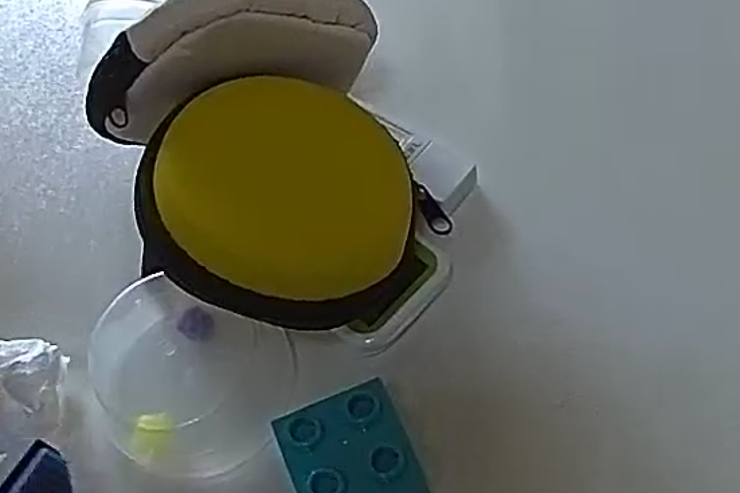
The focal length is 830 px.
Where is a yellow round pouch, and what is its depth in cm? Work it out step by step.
Location: (273, 195)
Edges: (136, 202), (414, 202)
Size in pixels = 414 - 136 = 278 px
Actual size ≈ 7.4 cm
Distance = focal length * actual size / size in pixels = 830 * 7.4 / 278 = 22.1 cm
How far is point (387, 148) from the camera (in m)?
0.23
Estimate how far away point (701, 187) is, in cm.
25.8
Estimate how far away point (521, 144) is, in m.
0.28
